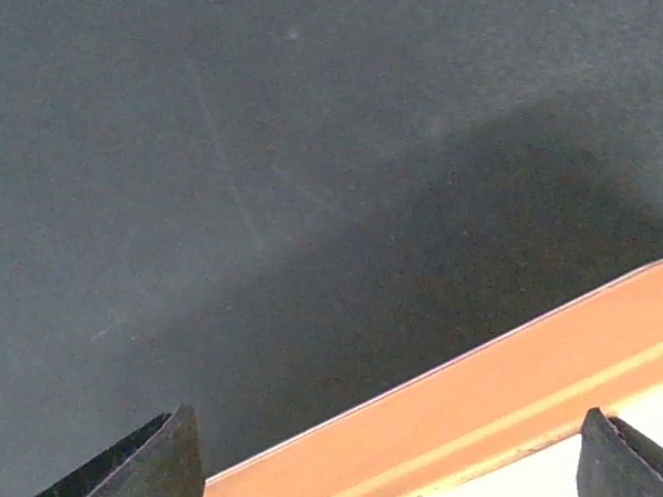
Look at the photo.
I'd like the distance from the camera to the surface at (266, 33). (Unit: cm) -> 15.0
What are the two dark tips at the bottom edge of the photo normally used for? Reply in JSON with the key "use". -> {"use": "gripping and holding objects"}
I'm wondering how far the dark tabletop at pixel (279, 99) is from the point at pixel (509, 391). (Unit: cm) -> 8.9
what depth is the dark tabletop at pixel (279, 99) at
(Unit: cm) -> 15.2
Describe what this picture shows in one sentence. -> A close-up view of a dark, lightly scratched surface with an orange-edged, pale object in the lower right corner and two dark gripper tips at the bottom.
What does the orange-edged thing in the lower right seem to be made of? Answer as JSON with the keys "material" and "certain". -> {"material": "possibly plastic", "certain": false}
Which of the point at pixel (509, 391) or the surface at (266, 256) is the shorter distance from the camera? -> point at pixel (509, 391)
